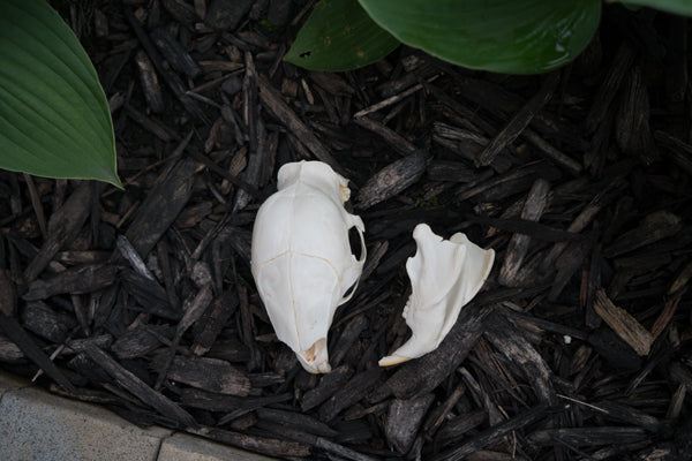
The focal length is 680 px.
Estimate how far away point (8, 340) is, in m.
0.35
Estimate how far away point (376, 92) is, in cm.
34.5
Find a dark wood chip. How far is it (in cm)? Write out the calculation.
Position in the image: (140, 387)
Edge pixels: (84, 347), (196, 427)
Apparent size = √((196 - 84)² + (427 - 347)²) = 138 px
True size ≈ 7.0 cm
Distance from the camera = focal length × true size / apparent size = 680 × 7.0 / 138 = 34.5 cm
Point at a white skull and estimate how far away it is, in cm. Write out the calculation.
Position in the image: (307, 258)
Edge pixels: (305, 367), (307, 161)
Apparent size = √((307 - 305)² + (367 - 161)²) = 206 px
True size ≈ 9.0 cm
Distance from the camera = focal length × true size / apparent size = 680 × 9.0 / 206 = 29.7 cm
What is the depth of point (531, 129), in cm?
33.1
